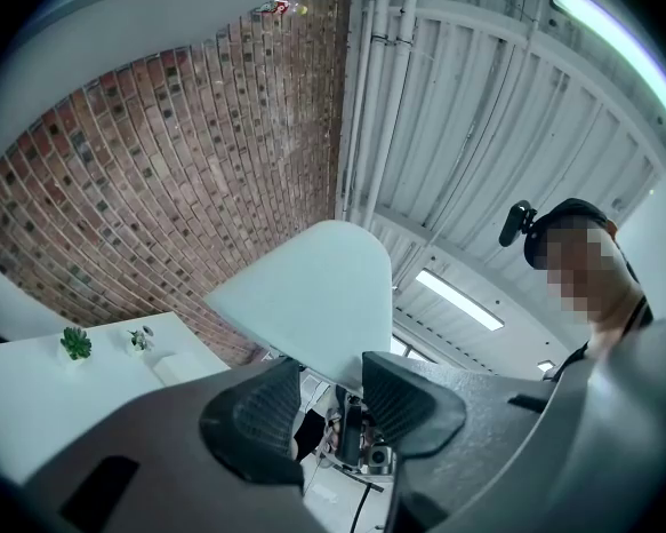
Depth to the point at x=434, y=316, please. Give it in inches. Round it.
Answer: Somewhere near 106 in.
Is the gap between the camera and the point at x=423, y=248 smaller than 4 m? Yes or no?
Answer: Yes.
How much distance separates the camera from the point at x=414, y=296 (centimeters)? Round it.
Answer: That's 273 cm.
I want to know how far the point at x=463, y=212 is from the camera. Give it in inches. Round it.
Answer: Depth: 57 in.
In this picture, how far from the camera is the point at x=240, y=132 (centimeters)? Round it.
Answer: 70 cm or so.
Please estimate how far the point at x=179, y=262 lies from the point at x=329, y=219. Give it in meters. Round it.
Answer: ~1.60 m
